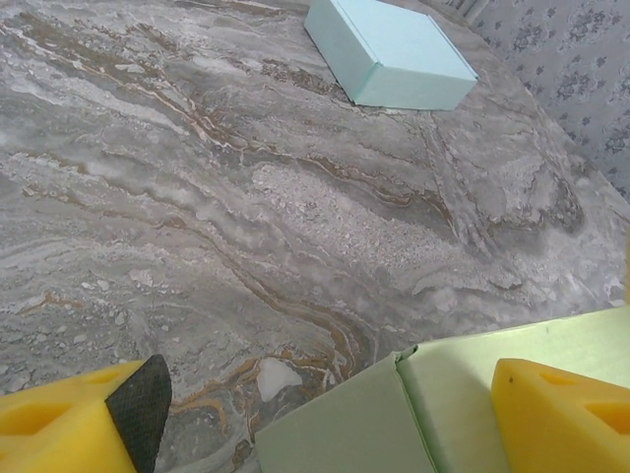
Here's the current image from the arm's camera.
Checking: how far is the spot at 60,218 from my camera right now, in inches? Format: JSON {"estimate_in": 6.7}
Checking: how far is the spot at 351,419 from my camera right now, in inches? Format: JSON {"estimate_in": 4.1}
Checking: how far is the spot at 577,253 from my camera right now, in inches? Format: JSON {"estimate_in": 15.0}
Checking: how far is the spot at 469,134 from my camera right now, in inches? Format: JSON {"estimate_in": 16.2}
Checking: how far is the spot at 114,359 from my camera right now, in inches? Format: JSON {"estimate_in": 6.0}
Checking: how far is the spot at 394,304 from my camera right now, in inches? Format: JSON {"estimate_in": 9.2}
